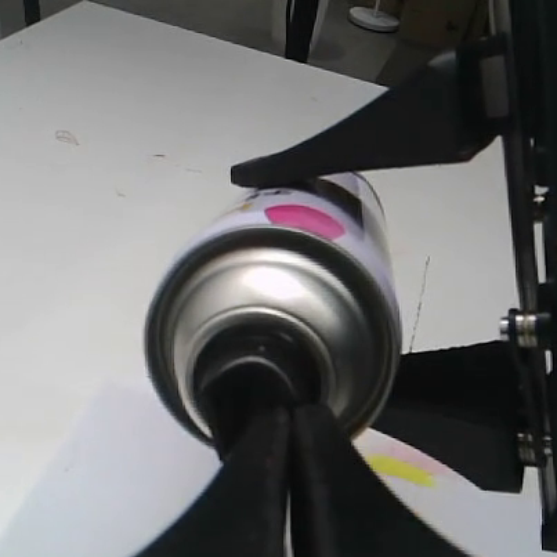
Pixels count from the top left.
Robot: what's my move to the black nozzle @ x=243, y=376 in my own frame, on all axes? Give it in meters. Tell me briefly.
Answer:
Shift 0.010 m to the left, 0.011 m up and 0.019 m forward.
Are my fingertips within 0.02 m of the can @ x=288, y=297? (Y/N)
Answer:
N
